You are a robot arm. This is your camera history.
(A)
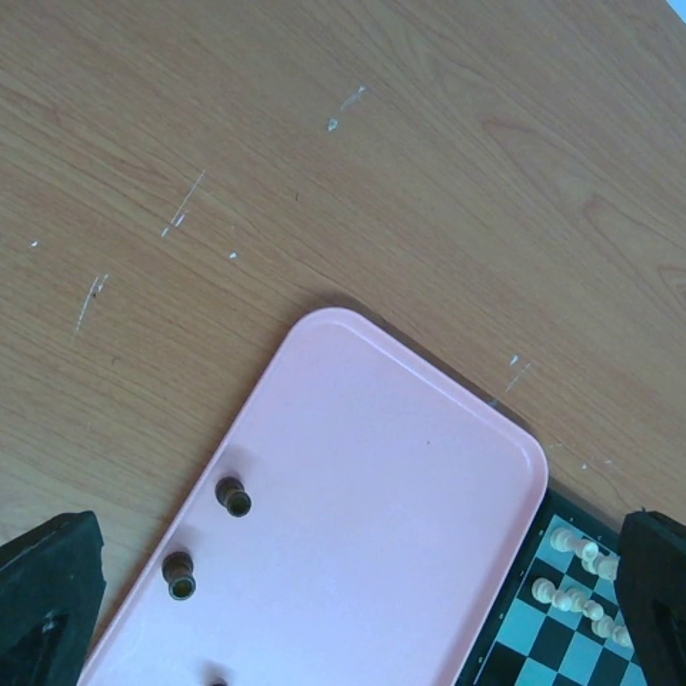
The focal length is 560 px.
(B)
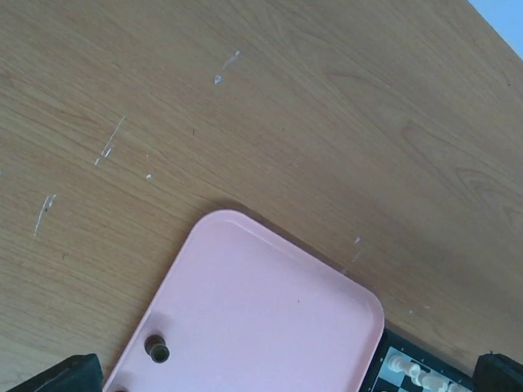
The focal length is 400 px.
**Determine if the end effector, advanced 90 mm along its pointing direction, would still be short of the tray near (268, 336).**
Yes

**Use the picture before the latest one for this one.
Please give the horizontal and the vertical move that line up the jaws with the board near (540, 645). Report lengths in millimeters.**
Approximately 130 mm right and 288 mm down.

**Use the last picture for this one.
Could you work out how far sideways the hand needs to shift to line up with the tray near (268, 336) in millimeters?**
Maybe 17 mm left.

